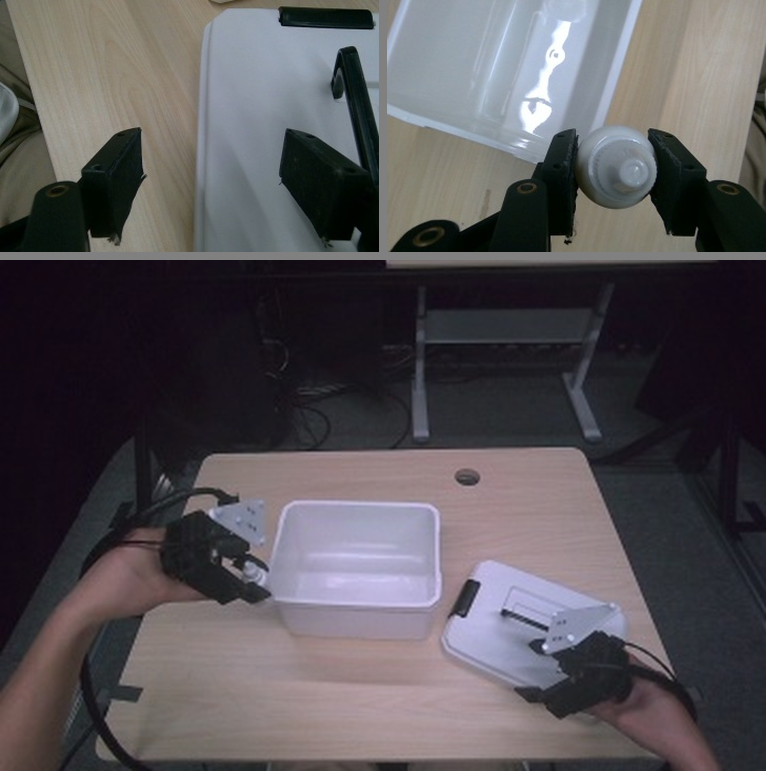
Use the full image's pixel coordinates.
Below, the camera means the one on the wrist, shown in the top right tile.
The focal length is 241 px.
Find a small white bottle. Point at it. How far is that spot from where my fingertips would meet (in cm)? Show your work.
Where the fingertips would meet: at (612, 148), depth: about 11.4 cm
Small white bottle: at (615, 167), depth: about 8.0 cm
Forward = object depth - fingertip depth = 8.0 - 11.4 = -3.4 cm
Right of the fingertips: about -0.2 cm
Down from the fingertips: about 0.4 cm
Distance = sqrt(forward^2 + right^2 + down^2) = sqrt((-3.4)^2 + (-0.2)^2 + 0.4^2) = 3.4 cm
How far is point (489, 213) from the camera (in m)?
0.300
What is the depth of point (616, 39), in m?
0.304
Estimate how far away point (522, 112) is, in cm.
30.7
